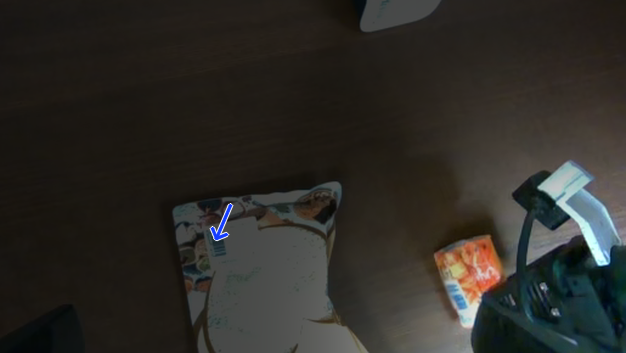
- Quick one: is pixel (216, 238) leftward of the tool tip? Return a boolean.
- true
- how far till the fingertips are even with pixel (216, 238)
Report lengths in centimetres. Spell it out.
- twenty-three centimetres
